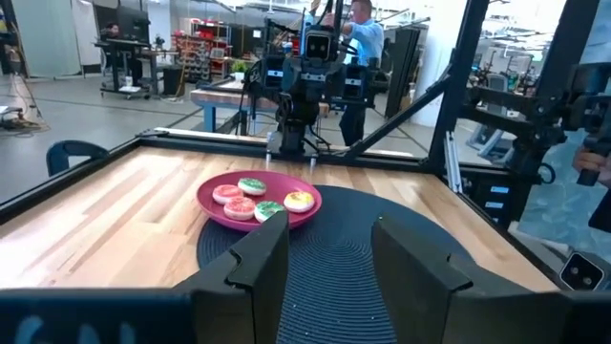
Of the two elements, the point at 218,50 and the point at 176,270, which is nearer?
the point at 176,270

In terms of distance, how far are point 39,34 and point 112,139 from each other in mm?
2697

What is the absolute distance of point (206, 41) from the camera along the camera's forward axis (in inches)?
178.44

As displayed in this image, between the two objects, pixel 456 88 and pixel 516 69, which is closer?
pixel 456 88

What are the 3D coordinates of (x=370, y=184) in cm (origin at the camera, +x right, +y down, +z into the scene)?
(14.1, 2.1, 69.2)

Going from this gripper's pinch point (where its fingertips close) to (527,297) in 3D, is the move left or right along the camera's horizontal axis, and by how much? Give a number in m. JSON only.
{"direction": "right", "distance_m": 0.021}

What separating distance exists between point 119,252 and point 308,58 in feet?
1.47

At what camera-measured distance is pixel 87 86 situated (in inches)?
204.92

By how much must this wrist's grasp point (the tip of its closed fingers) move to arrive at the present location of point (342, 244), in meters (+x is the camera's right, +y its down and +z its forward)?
(0.040, 0.081, 0.345)

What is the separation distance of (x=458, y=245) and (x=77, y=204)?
0.60 m

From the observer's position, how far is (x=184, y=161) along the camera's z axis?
71.6 centimetres

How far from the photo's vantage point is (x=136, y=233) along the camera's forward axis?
1.404 feet

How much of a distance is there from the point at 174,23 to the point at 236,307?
536.2cm

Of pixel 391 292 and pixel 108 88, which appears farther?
pixel 108 88

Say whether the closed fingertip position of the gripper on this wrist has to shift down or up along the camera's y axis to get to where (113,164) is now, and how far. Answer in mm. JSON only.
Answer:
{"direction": "up", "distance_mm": 42}

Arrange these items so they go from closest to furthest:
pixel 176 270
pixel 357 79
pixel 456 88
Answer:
1. pixel 176 270
2. pixel 357 79
3. pixel 456 88

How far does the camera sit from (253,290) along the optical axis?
0.189 ft

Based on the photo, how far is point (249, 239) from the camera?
81mm

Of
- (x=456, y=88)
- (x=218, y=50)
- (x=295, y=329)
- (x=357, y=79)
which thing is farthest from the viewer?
(x=218, y=50)

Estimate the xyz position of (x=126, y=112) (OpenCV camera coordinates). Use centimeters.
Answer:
(-253.5, -88.6, 429.2)

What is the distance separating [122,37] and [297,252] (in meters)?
5.12

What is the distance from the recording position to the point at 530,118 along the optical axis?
0.76 metres

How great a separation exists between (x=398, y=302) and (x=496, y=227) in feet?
1.86

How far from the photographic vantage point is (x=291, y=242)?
446mm

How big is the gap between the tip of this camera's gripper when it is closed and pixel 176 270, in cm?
31.9

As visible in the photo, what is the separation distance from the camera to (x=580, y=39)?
1.96 m

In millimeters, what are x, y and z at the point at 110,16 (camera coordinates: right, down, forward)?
(-2767, -2226, 4284)
